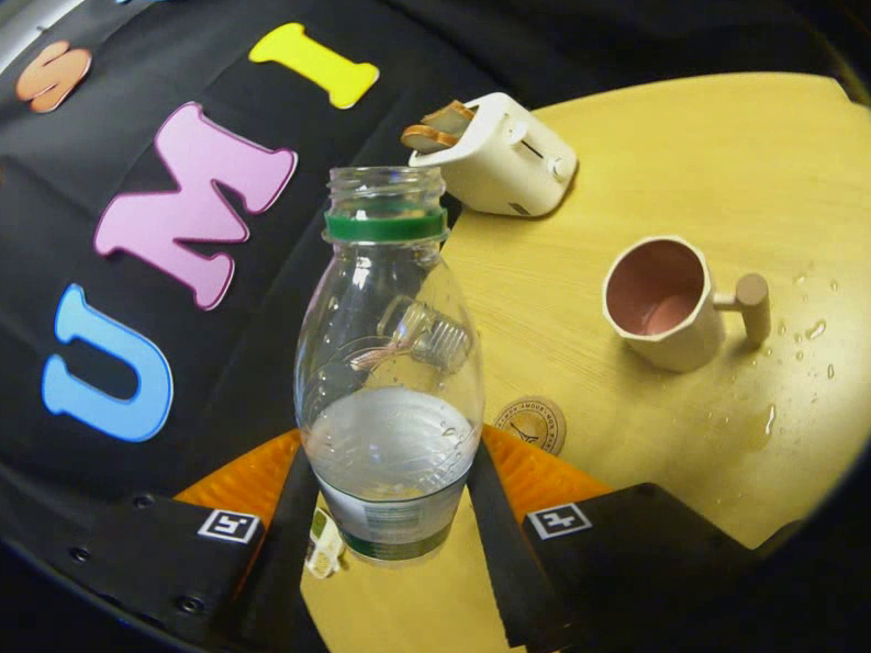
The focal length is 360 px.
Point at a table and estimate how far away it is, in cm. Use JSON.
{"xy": [672, 149], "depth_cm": 31.3}
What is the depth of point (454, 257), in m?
0.639
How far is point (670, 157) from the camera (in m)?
0.314
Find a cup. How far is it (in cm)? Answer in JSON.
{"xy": [662, 301], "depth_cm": 24.1}
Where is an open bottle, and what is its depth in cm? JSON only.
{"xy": [388, 369], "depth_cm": 8.7}
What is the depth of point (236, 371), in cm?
59.9
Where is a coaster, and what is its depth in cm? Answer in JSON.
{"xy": [533, 421], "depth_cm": 30.9}
